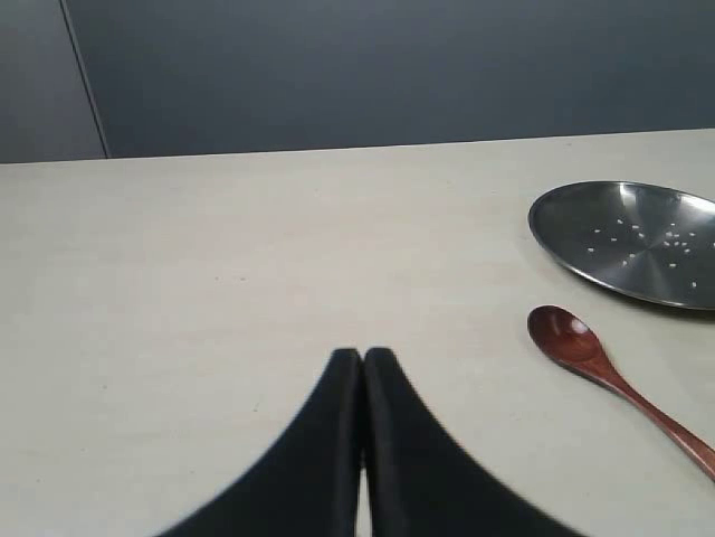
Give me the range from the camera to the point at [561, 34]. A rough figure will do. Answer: 86 centimeters
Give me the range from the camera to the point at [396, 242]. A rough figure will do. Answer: 50 centimeters
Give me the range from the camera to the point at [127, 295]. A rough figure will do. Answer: 44 centimeters
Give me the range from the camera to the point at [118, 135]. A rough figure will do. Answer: 88 centimeters
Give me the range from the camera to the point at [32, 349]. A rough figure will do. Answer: 39 centimeters
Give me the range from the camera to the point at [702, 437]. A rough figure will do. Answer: 31 centimeters
